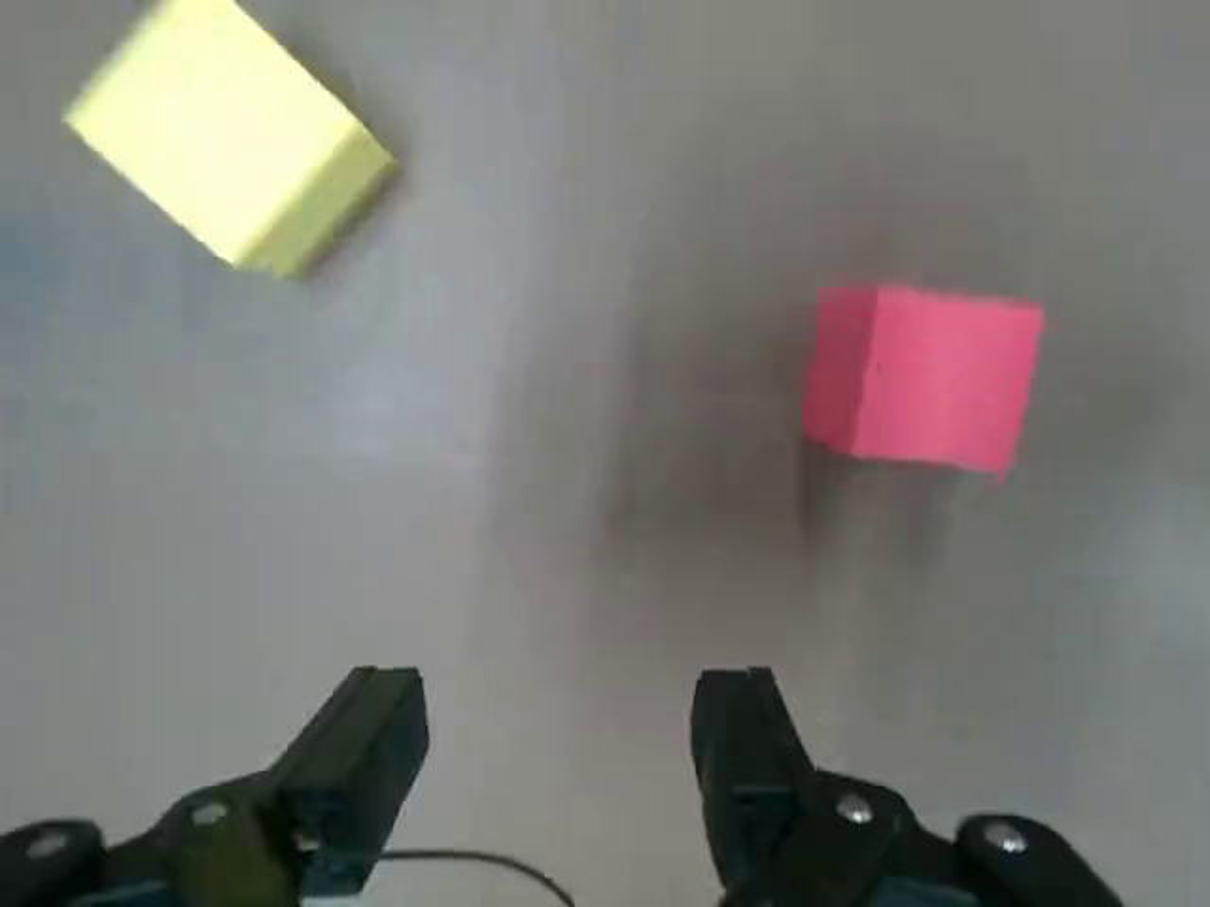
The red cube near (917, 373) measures 7.9 centimetres across.
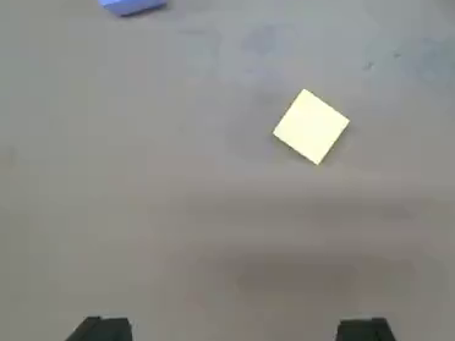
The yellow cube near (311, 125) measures 6.0 centimetres across.
